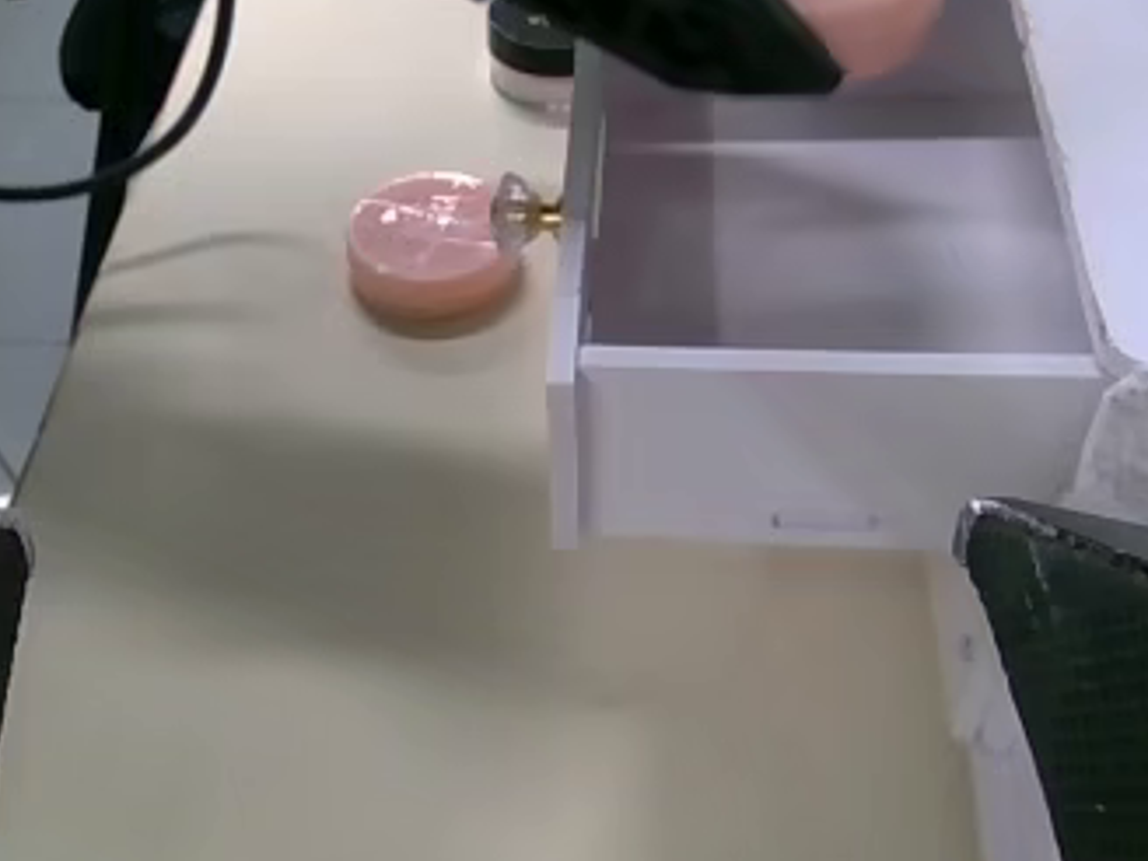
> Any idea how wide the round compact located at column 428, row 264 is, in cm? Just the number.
4.8
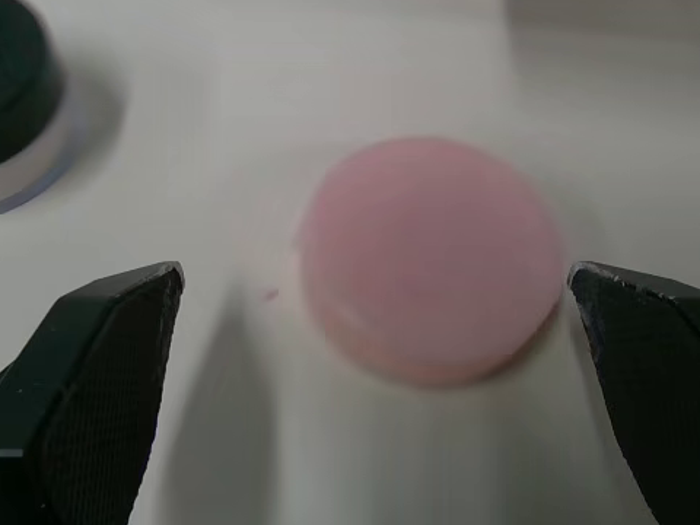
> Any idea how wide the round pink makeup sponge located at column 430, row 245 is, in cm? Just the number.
4.9
